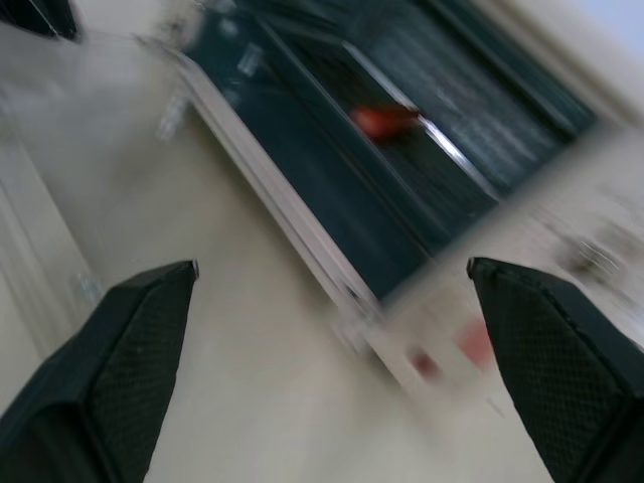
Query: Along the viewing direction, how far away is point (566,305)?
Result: 6.9 centimetres
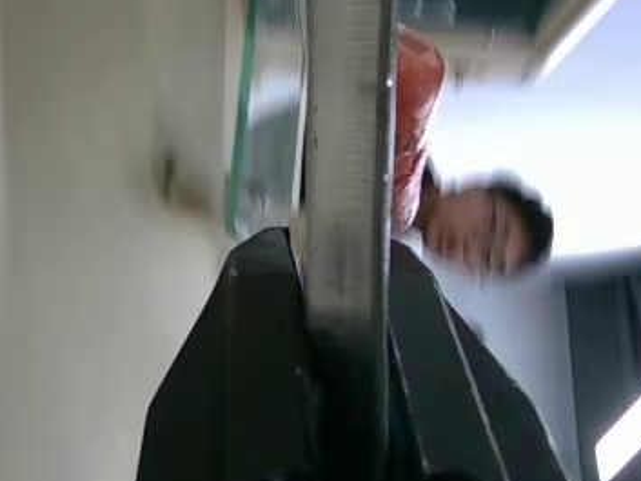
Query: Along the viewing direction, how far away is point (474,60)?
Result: 45.9 centimetres
